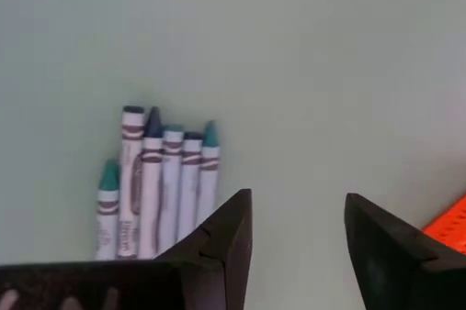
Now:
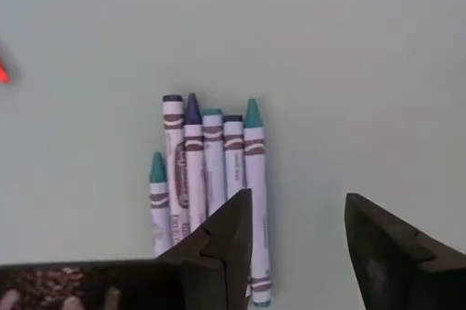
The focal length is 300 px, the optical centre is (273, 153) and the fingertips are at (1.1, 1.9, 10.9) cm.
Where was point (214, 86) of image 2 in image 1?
[177, 104]
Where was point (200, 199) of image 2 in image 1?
[154, 208]
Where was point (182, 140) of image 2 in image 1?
[141, 152]
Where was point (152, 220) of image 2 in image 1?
[98, 226]
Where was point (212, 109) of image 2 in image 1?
[175, 126]
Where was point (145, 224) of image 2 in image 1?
[89, 230]
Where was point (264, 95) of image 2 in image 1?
[222, 118]
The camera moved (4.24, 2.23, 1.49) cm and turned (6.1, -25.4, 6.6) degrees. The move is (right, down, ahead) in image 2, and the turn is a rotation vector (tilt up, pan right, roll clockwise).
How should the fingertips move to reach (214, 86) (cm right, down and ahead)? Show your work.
Same point in image 1: (177, 104)
Lens distortion: small
Corrected for the turn = (177, 104) rotated by (-6.1, 25.4, -6.6) degrees = (311, 141)
Parallax in x = 311 - 214 = 97 px
Pixels from centre = 311 - 273 = 38 px
Depth = (focal length × move right - pixels from centre × move ahead) / parallax = (300 × 4.24 - 38 × 1.49) / 97 = (1272 - 56.62) / 97 = 1215.38 / 97 = 12.5 cm
Right of the camera = (x - centre x) × depth / focal length = (214 - 273) × 12.5 / 300 = -2.5 cm
Down from the camera = (y - centre y) × depth / focal length = (86 - 153) × 12.5 / 300 = -2.8 cm
From the fingertips = (right, down, depth) - fingertips = (-2.5, -2.8, 12.5) - (1.1, 1.9, 10.9) = (-3.6, -4.7, 1.6) cm
Between the fingers? no
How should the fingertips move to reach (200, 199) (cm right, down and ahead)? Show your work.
Same point in image 1: (154, 208)
Lens distortion: small
Corrected for the turn = (154, 208) rotated by (-6.1, 25.4, -6.6) degrees = (300, 243)
Parallax in x = 300 - 200 = 100 px
Pixels from centre = 300 - 273 = 27 px
Depth = (focal length × move right - pixels from centre × move ahead) / parallax = (300 × 4.24 - 27 × 1.49) / 100 = (1272 - 40.23) / 100 = 1231.77 / 100 = 12.3 cm
Right of the camera = (x - centre x) × depth / focal length = (200 - 273) × 12.3 / 300 = -3.0 cm
Down from the camera = (y - centre y) × depth / focal length = (199 - 153) × 12.3 / 300 = 1.9 cm
From the fingertips = (right, down, depth) - fingertips = (-3.0, 1.9, 12.3) - (1.1, 1.9, 10.9) = (-4.1, 0.0, 1.4) cm
Between the fingers? maybe
